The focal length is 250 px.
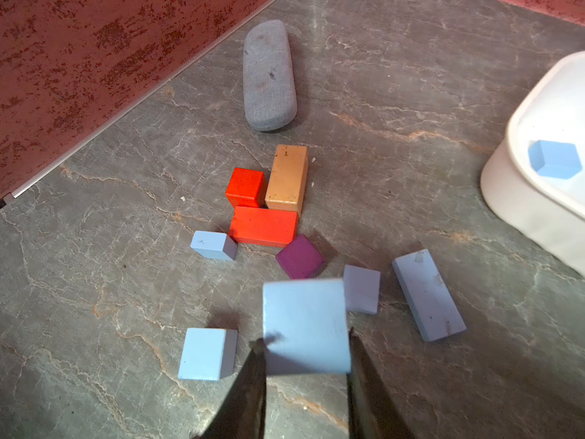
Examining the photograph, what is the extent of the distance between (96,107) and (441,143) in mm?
469

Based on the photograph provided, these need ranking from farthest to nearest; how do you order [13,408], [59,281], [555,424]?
[59,281] → [13,408] → [555,424]

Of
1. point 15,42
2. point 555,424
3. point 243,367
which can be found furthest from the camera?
point 15,42

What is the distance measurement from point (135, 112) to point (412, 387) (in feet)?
1.334

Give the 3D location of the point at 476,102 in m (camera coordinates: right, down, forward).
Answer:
(0.210, -0.124, 0.270)

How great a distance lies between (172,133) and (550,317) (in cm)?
40.1

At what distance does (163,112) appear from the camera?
0.319 metres

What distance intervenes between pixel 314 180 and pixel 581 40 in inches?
15.02

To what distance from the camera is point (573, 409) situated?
16.1 centimetres

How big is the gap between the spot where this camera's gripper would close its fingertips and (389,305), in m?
0.130

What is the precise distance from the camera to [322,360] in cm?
8.5

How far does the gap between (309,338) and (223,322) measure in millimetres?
146

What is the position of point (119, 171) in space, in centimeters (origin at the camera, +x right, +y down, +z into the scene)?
(-19.8, -5.2, 28.9)

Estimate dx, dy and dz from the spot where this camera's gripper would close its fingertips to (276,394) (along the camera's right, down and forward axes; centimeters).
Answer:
(-1.6, 7.3, 9.1)

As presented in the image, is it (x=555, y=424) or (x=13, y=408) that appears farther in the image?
(x=13, y=408)

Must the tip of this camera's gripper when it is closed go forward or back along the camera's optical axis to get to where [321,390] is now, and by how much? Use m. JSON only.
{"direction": "forward", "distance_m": 0.088}

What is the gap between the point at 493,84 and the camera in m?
0.278

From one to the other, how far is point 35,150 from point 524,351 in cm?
57.8

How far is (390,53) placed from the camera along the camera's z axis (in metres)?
0.318

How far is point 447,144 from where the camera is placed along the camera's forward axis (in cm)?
25.4

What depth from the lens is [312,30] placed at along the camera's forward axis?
35.4cm

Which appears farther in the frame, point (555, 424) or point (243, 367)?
point (555, 424)

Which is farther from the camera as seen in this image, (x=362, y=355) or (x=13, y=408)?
(x=13, y=408)

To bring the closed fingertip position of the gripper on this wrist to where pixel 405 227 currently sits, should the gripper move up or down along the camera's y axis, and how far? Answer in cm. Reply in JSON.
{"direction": "up", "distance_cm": 4.2}

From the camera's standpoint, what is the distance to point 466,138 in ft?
0.832

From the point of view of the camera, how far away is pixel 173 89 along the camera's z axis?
335mm

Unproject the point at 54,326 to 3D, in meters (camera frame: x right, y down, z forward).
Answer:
(-0.209, 0.088, 0.227)
